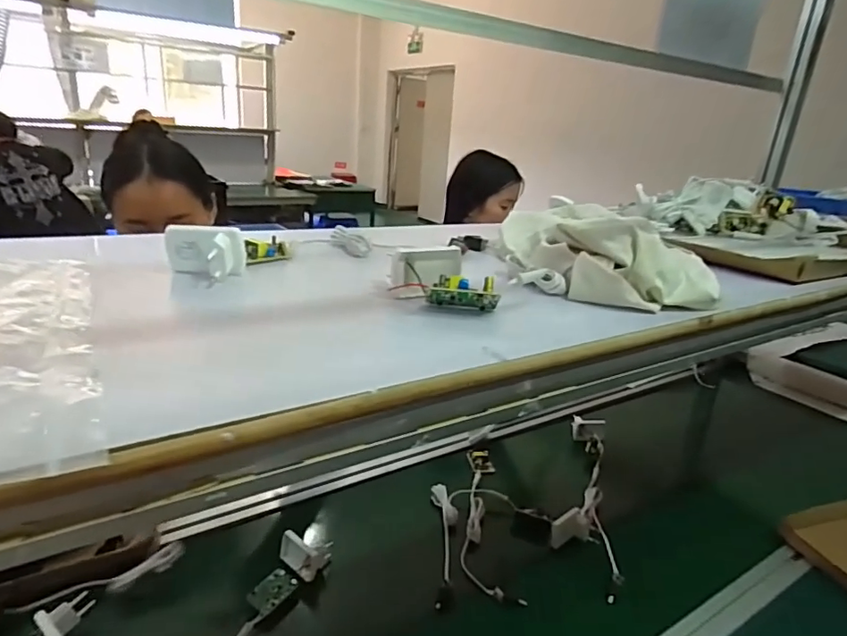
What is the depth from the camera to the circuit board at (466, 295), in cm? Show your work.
Opposite edges: (425, 293), (499, 294)
Real size across the line of sight ≈ 5.5 cm
Size in pixels = √((499 − 425)² + (294 − 293)²) = 74 px
Focal length ≈ 530 px
Depth = focal length × real size ÷ size in pixels = 530 × 5.5 ÷ 74 = 39.4 cm
